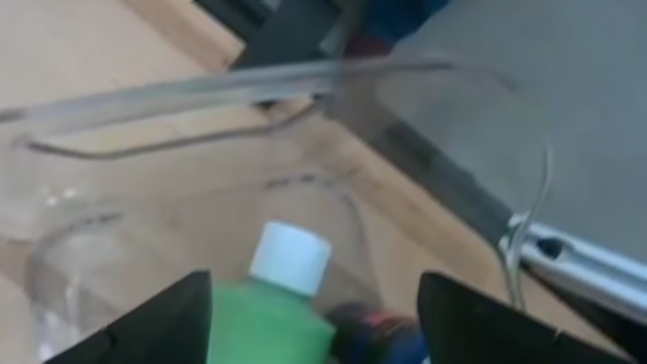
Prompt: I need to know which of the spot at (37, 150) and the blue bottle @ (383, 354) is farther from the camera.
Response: It's the spot at (37, 150).

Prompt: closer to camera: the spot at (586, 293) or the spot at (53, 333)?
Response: That would be the spot at (53, 333).

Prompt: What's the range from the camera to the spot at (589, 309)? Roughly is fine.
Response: The camera is 24 cm from the spot at (589, 309).

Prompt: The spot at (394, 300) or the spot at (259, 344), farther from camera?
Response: The spot at (394, 300) is the more distant one.

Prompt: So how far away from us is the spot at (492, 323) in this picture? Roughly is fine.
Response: Roughly 8 cm from the viewpoint.

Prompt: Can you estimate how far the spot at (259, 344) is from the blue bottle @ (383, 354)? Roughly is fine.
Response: About 4 cm.

